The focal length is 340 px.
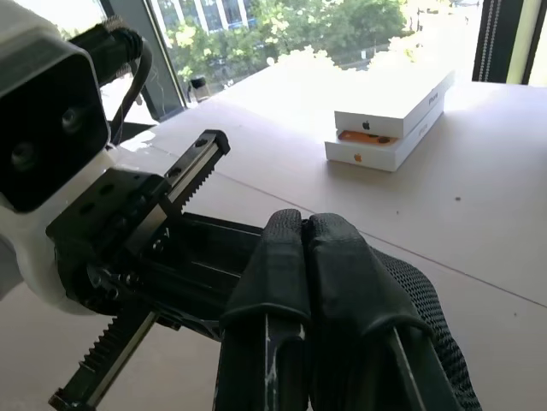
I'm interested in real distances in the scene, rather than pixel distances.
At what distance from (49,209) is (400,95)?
425 mm

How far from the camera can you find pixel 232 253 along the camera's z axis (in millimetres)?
113

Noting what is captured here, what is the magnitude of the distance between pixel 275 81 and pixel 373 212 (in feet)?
1.774

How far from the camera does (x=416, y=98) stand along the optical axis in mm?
416

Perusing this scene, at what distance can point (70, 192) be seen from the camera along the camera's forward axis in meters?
0.119

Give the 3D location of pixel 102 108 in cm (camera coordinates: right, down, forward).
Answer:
(-5.7, -3.3, 11.4)

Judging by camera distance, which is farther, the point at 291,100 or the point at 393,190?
the point at 291,100

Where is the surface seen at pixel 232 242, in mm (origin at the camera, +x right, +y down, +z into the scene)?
(-12, 13, 115)

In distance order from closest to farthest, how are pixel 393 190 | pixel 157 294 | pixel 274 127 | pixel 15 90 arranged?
pixel 15 90, pixel 157 294, pixel 393 190, pixel 274 127

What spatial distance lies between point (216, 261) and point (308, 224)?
4.3cm

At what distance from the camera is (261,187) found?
0.439 metres

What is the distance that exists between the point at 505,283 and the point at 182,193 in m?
0.258

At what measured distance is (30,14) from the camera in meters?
0.095

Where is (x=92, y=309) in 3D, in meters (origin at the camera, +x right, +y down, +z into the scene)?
(-0.065, 0.038, 0.123)

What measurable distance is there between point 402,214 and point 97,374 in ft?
0.999

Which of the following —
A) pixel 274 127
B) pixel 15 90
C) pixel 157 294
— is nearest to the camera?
pixel 15 90

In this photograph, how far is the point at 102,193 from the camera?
118 millimetres

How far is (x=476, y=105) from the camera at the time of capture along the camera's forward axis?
20.00 inches

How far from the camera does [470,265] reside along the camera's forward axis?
27.8cm

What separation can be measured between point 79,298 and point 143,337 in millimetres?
27

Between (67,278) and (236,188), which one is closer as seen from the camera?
(67,278)

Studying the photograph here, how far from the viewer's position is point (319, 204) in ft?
1.265

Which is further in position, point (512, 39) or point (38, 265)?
point (512, 39)
